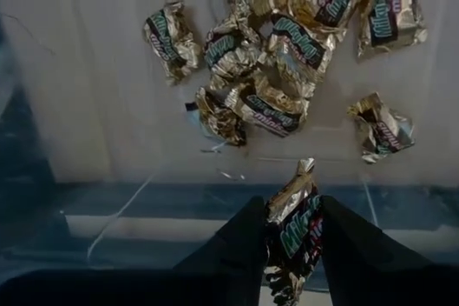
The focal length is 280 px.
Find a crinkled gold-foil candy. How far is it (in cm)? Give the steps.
Location: (167, 34)
Endpoints: (154, 52), (192, 33)
Size in the image = √((192 − 154)² + (52 − 33)²) = 42 px
Physical size ≈ 2.5 cm
Depth = focal length × physical size ÷ size in the image = 280 × 2.5 ÷ 42 = 16.7 cm
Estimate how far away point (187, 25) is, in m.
0.174
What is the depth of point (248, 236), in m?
0.072
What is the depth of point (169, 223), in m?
0.229
